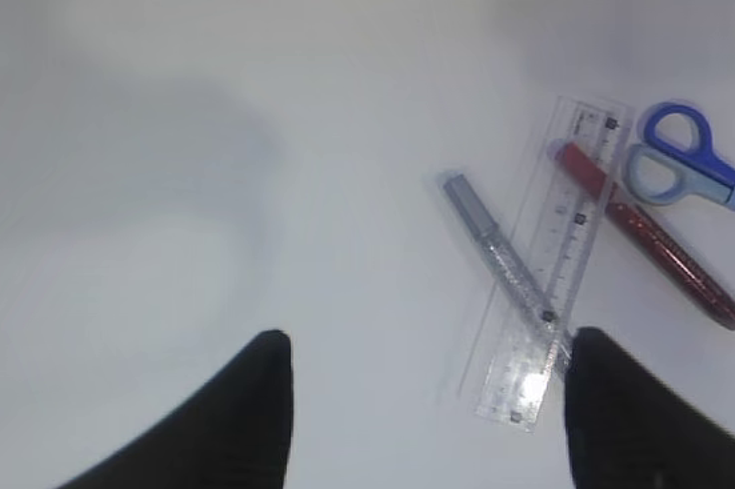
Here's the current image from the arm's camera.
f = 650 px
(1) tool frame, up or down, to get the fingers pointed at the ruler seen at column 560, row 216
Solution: down
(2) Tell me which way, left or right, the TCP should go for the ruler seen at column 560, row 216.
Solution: right
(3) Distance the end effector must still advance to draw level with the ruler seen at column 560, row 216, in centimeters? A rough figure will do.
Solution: 20
